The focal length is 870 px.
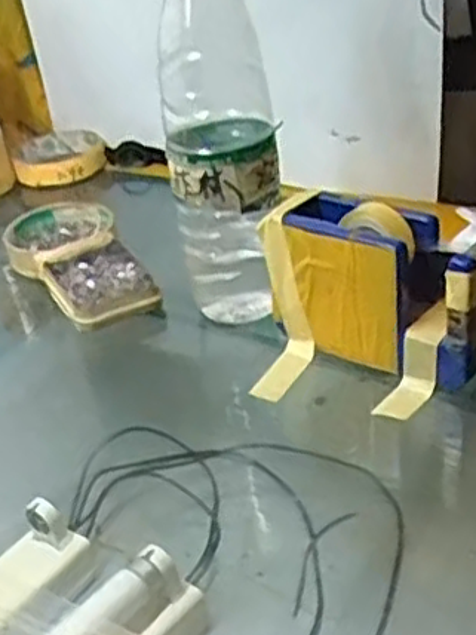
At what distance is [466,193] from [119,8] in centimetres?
36.3

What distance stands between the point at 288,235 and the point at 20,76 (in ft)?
1.642

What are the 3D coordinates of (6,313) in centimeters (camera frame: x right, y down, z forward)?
(-23.9, -0.2, 91.6)

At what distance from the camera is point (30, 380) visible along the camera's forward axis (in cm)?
85.1

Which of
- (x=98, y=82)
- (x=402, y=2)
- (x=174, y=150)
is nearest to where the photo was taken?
(x=174, y=150)

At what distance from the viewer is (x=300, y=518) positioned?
64.8 cm

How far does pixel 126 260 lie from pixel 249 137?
0.147m

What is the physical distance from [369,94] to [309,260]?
21.9 cm

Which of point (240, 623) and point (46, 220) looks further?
point (46, 220)

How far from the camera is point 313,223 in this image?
1.613ft

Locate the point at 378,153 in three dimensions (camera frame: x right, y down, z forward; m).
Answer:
(0.111, -0.127, 0.694)

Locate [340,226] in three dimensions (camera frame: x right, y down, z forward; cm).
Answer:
(5.7, -4.9, 48.5)

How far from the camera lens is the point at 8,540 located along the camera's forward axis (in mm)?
677

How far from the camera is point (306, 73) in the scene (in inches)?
27.21

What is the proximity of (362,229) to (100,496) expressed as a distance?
1.034 ft

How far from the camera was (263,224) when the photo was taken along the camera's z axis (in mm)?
513

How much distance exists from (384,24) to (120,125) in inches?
13.69

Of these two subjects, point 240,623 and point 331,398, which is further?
point 331,398

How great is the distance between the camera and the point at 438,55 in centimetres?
61.9

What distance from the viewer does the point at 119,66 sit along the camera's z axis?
0.853m

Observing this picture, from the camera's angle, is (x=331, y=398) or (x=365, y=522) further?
(x=331, y=398)

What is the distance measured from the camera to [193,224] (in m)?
0.546

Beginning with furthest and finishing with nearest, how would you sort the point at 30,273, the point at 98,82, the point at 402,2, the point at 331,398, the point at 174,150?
the point at 98,82, the point at 331,398, the point at 30,273, the point at 402,2, the point at 174,150
